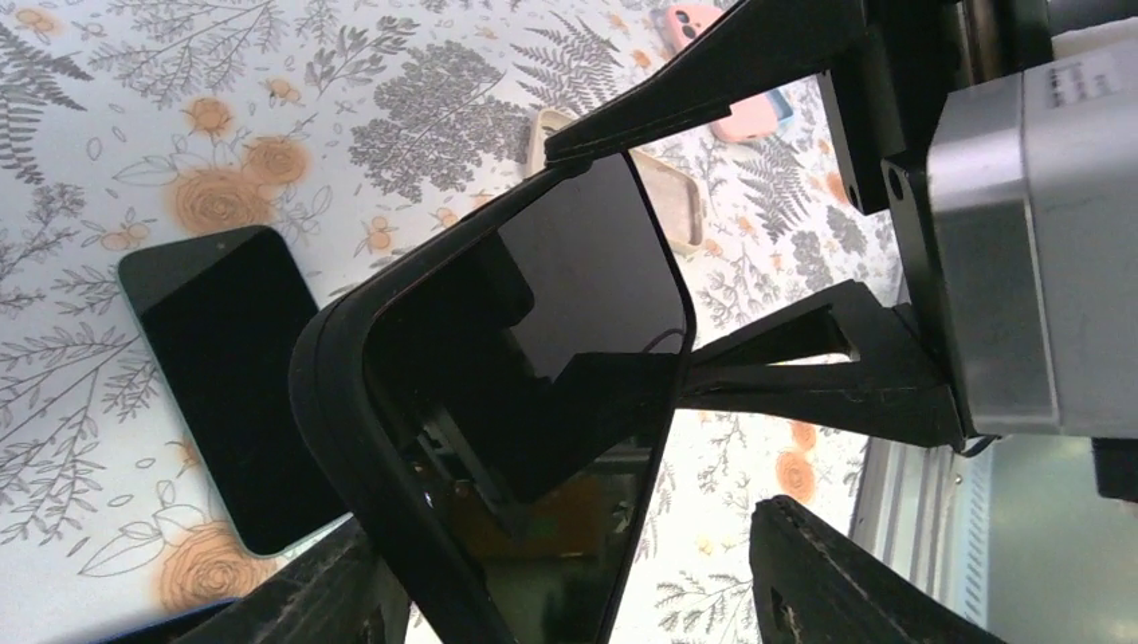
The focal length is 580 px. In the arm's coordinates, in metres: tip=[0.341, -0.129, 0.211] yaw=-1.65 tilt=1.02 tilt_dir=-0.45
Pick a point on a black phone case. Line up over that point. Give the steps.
Black phone case: at (342, 404)
Where the gripper would land: (551, 538)
Offset right in the picture: about -0.041 m
Offset up in the picture: about 0.013 m
Picture right, in the arm's axes = (cos(yaw), sin(yaw)) = (cos(-1.65), sin(-1.65)) = (-0.079, -0.997)
Picture up, in the arm's axes = (-sin(yaw), cos(yaw)) = (0.997, -0.079)
Move = offset right * picture right + offset up * picture up = -0.041 * (-0.079, -0.997) + 0.013 * (0.997, -0.079) = (0.016, 0.040) m
New position = tip + move = (0.341, -0.129) + (0.016, 0.040) = (0.357, -0.089) m
Length of the move = sqrt(0.016^2 + 0.040^2) = 0.043 m
Lined up before moving (within 0.02 m)? 0.043 >= 0.02, so no
